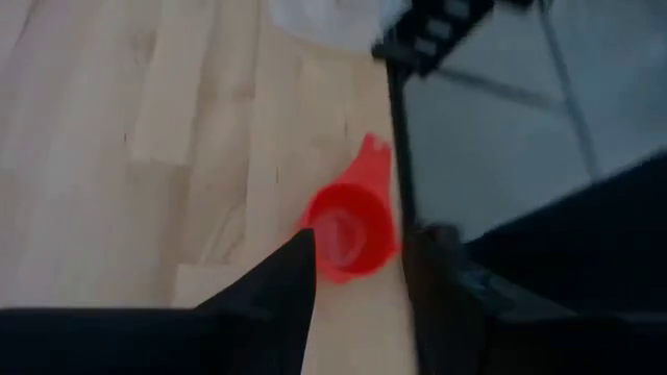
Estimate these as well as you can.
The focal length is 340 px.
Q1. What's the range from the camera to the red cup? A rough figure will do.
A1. 30 centimetres

